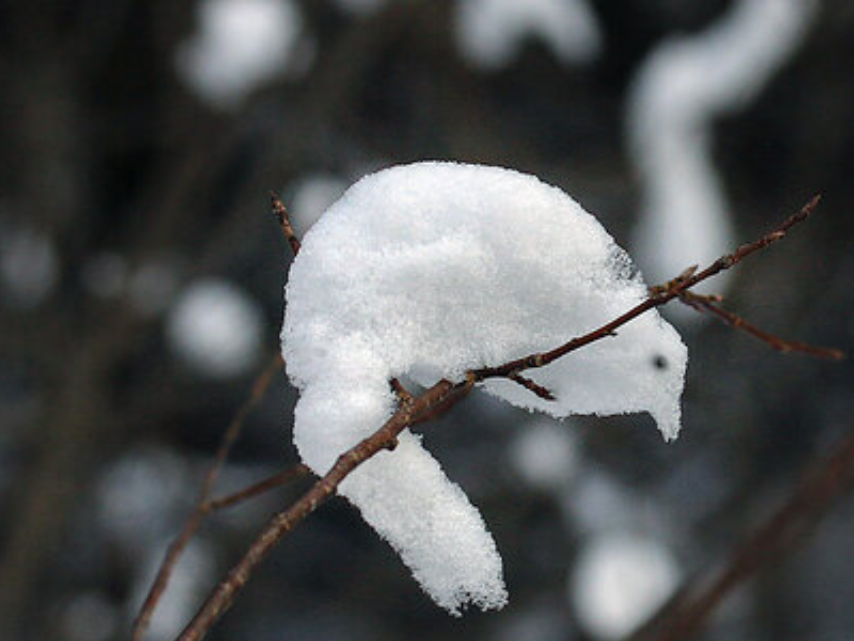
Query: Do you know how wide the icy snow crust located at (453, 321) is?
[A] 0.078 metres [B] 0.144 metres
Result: A
